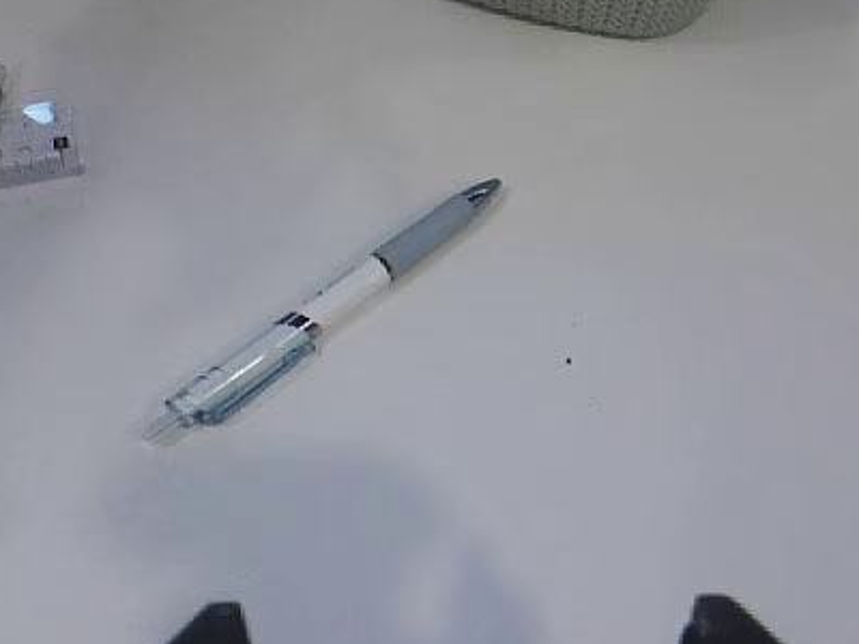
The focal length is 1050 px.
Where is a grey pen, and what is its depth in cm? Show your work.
Position in the image: (217, 393)
Endpoints: (154, 439), (487, 203)
Size in pixels = √((487 − 154)² + (439 − 203)²) = 408 px
Real size ≈ 13.7 cm
Distance from the camera = focal length × real size / size in pixels = 1050 × 13.7 / 408 = 35.3 cm
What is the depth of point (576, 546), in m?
0.319
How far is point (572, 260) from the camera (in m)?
0.365
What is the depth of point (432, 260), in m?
0.362
